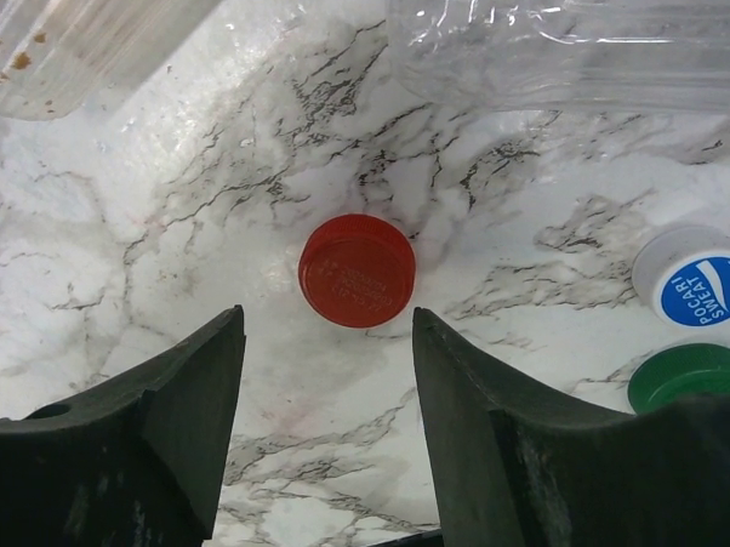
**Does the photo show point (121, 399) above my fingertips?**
no

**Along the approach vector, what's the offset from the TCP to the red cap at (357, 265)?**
roughly 1.8 centimetres

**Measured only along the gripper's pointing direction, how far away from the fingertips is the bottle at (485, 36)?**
roughly 4.9 centimetres

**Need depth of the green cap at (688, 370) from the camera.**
roughly 16.1 centimetres

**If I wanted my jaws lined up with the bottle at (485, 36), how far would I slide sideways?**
right 4.5 centimetres

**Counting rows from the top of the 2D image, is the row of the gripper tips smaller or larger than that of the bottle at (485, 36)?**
larger

